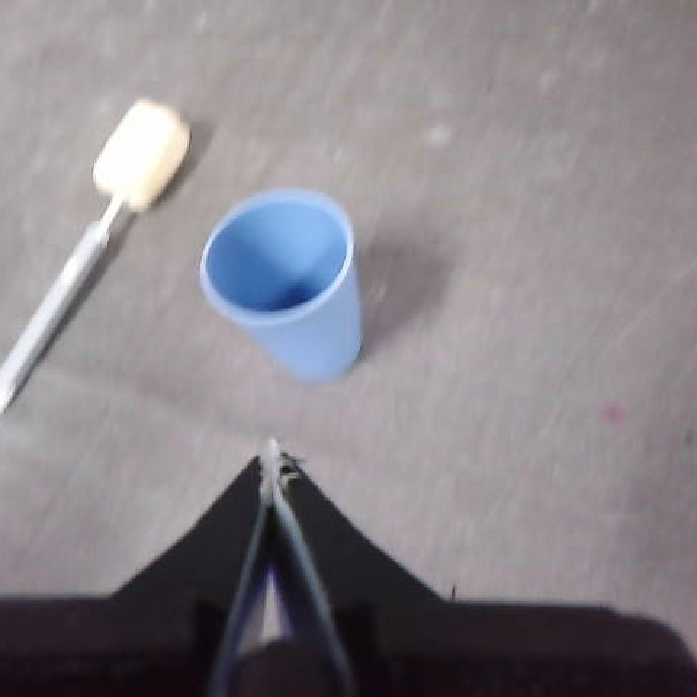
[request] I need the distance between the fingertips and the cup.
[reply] 28.5 centimeters
